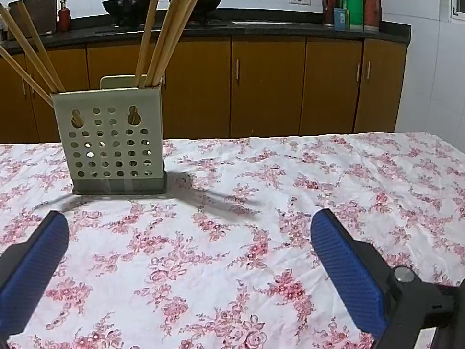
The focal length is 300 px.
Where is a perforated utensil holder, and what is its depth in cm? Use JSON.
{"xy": [110, 127], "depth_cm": 34.1}
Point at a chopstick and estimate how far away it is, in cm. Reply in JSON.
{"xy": [41, 93], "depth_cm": 33.0}
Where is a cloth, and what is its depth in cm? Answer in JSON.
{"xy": [191, 311], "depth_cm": 21.4}
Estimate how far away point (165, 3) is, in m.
1.873
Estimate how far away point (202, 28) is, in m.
1.456
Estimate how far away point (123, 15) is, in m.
1.568
